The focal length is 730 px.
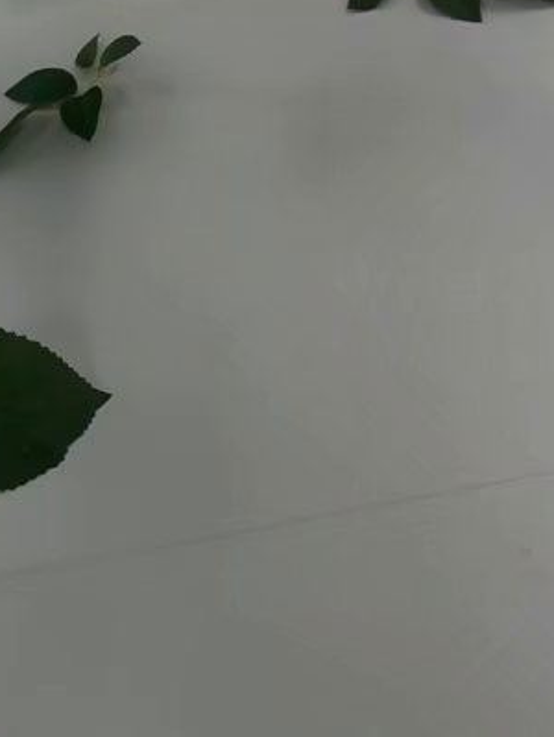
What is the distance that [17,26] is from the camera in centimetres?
60.1

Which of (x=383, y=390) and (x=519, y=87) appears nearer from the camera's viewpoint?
(x=383, y=390)

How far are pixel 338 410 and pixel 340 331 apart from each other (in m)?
0.05

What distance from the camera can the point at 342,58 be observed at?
0.52 m

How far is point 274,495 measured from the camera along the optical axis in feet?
1.19

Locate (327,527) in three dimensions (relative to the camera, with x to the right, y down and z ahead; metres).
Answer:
(0.025, 0.077, 0.351)

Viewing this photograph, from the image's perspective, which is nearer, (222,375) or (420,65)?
(222,375)

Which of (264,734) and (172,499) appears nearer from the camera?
(264,734)

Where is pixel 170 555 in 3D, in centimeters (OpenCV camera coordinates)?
(-5.2, 9.1, 35.6)

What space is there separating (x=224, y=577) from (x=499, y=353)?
0.18 metres

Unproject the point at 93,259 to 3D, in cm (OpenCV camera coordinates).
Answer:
(-11.5, -6.9, 46.0)

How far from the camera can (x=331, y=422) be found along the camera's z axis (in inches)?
14.90

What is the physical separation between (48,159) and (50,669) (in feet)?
1.12

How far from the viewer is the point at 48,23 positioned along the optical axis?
597mm

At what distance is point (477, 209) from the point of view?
1.424 feet

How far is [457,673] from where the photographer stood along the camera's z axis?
0.31m

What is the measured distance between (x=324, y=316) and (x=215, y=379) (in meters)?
0.07

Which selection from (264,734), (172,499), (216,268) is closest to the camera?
(264,734)

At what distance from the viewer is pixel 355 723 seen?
30.6cm

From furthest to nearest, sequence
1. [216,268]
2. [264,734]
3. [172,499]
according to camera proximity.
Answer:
[216,268] > [172,499] > [264,734]

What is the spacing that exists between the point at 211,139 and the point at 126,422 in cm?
21.5

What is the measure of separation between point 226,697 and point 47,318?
0.24 meters

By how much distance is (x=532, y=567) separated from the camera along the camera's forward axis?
32.7cm
